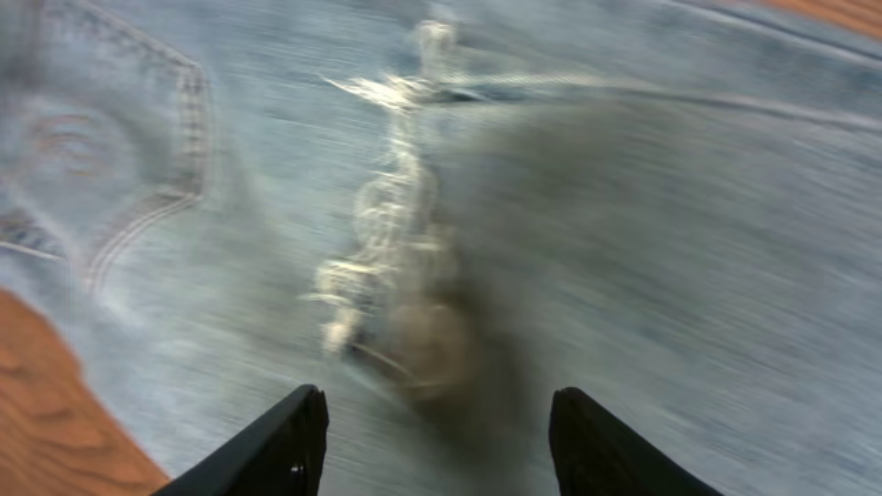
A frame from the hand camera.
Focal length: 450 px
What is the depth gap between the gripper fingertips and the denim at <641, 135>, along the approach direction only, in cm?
approx. 7.9cm
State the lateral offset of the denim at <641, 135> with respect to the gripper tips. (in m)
right 0.068m
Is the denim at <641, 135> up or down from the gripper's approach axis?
up
